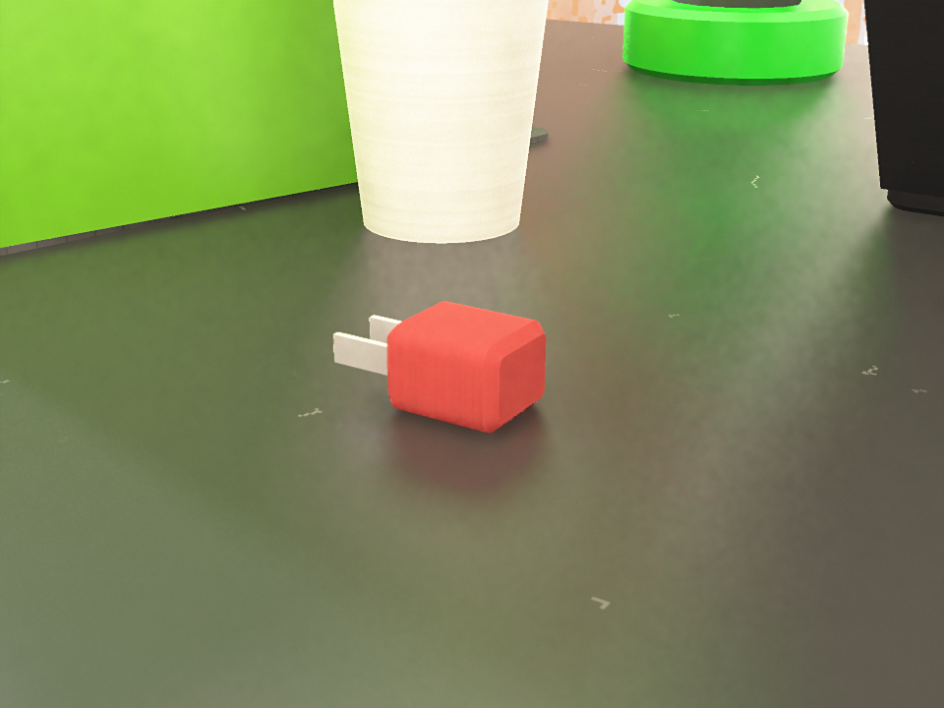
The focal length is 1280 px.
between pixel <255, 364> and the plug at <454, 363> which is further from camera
Pixel <255, 364>
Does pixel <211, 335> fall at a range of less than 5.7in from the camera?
No
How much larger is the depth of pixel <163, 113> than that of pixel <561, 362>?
About 3.7in
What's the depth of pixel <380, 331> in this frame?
About 11.0in
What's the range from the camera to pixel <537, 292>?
About 13.2in
